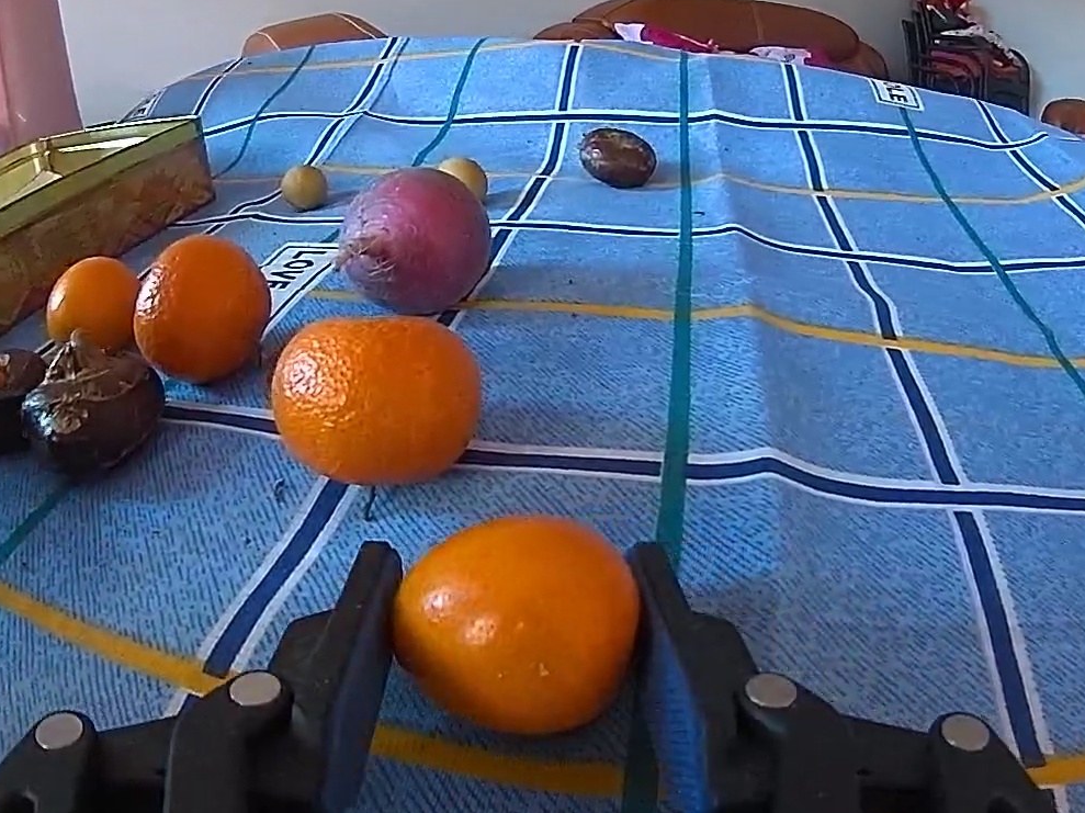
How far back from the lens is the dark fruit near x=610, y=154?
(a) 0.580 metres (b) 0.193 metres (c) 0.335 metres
(c)
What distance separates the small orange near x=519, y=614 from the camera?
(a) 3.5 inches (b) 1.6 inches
(a)
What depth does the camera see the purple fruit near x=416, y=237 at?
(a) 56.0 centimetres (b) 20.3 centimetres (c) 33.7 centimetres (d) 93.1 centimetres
(b)
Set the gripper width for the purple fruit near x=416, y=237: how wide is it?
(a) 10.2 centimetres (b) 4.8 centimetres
(b)
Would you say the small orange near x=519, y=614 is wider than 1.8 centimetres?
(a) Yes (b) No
(a)
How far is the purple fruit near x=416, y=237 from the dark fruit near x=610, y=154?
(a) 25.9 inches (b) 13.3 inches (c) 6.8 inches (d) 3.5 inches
(c)
